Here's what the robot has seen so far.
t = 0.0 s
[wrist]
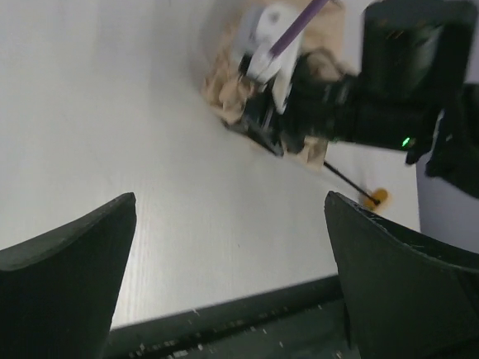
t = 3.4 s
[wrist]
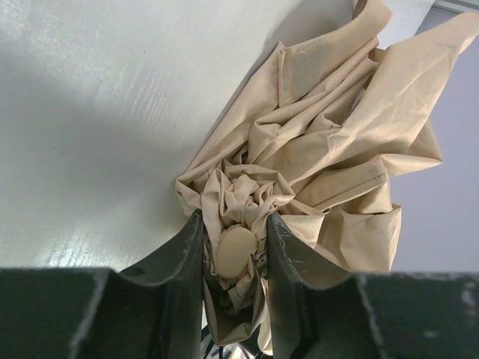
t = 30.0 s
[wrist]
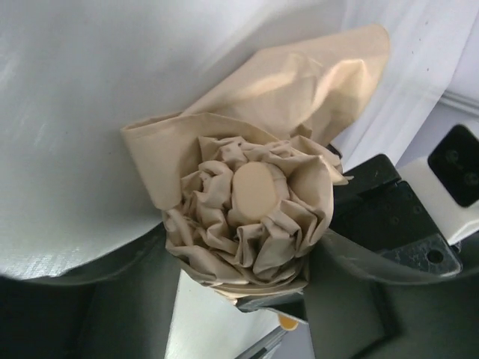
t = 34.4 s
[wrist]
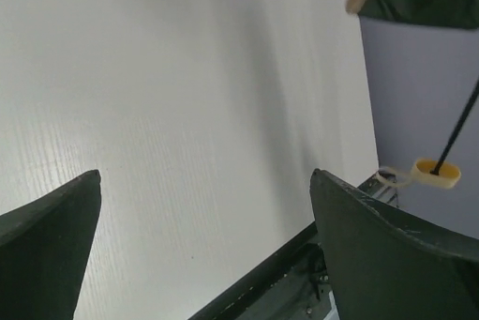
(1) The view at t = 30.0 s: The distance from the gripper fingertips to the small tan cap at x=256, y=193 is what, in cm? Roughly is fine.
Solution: 5 cm
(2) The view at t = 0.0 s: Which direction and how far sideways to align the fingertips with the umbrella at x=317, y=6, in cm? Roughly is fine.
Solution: 5 cm to the right
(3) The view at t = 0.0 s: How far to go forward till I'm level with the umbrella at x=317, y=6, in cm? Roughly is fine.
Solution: 11 cm
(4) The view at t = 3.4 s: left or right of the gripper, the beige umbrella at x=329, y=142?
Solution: right
